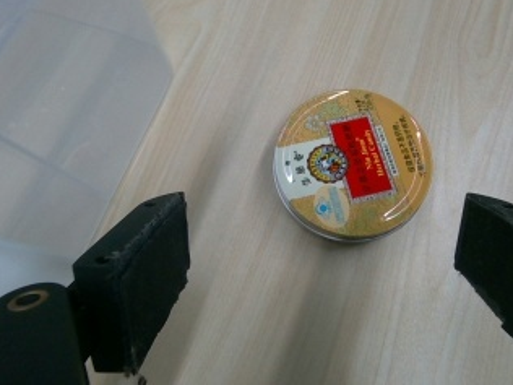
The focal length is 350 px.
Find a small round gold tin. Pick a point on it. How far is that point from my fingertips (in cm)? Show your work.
Where the fingertips would meet: pixel (322, 213), depth ≈ 11.4 cm
Small round gold tin: pixel (354, 164), depth ≈ 15.4 cm
Forward = object depth − fingertip depth = 15.4 − 11.4 = 4.0 cm
Right of the fingertips ≈ 1.8 cm
Down from the fingertips ≈ -1.9 cm
Total distance = √(forward² + right² + down²) = √(4.0² + 1.8² + (-1.9)²) = 4.8 cm
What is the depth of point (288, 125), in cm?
16.0
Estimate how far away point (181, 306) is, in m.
0.161
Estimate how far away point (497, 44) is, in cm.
20.0
